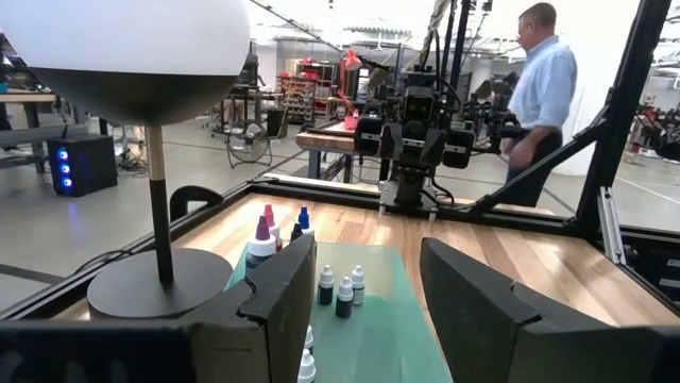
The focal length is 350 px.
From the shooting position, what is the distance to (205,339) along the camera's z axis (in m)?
0.035

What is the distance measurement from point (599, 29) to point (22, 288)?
6.005 metres

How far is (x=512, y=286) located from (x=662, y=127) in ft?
20.614

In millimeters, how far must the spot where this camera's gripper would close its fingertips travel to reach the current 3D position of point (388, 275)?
337

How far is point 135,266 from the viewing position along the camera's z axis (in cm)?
41.6

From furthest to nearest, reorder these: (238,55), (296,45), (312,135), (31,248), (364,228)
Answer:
(296,45), (31,248), (312,135), (364,228), (238,55)

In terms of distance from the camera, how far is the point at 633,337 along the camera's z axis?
1.55 inches

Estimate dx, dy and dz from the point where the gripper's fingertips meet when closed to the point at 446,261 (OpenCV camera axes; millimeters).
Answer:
(16, -2, -23)

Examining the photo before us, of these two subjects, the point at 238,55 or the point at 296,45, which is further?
the point at 296,45

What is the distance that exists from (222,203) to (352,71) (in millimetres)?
2495

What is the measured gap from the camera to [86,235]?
8.310 feet

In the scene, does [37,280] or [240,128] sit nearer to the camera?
[37,280]

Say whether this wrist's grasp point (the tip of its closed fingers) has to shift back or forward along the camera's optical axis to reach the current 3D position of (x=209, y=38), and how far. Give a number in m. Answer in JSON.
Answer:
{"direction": "forward", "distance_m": 0.170}

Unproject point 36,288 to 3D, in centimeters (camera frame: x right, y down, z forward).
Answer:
(-169.9, 52.1, 189.5)

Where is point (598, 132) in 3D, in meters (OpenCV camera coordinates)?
(0.496, -0.121, 0.659)

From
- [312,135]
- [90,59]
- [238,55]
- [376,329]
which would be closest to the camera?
[90,59]

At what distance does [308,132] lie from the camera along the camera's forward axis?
200.5 centimetres

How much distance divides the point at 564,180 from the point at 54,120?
6000mm

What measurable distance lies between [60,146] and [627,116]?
13.184ft

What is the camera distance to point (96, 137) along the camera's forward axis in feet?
11.135

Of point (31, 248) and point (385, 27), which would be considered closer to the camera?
point (31, 248)

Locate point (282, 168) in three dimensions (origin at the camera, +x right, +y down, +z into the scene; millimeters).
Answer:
(-804, -353, 4616)

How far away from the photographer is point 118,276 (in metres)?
0.394

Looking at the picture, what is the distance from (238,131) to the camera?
512.8 centimetres

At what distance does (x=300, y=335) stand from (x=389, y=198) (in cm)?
70.6

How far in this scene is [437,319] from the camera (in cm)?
9.2

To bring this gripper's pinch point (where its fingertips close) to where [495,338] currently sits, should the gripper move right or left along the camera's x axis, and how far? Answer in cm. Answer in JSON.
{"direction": "right", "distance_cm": 2.0}
